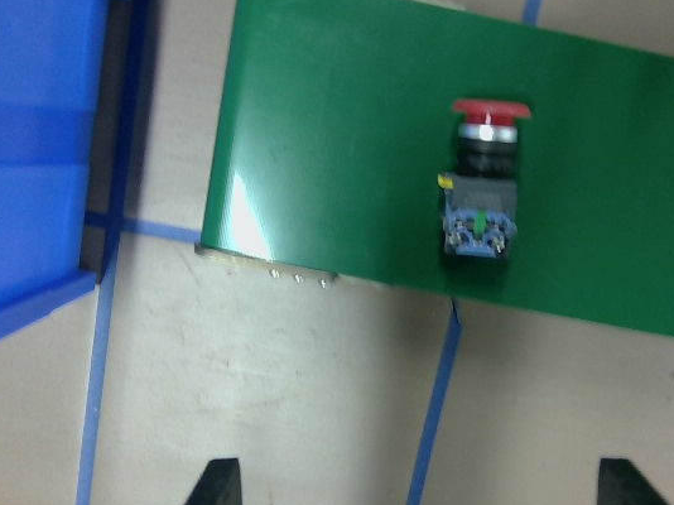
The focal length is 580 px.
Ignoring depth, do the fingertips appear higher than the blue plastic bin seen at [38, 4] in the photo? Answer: no
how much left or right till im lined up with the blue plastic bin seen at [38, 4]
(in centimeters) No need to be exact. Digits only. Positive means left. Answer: 18
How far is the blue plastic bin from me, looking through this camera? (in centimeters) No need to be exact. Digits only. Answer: 29
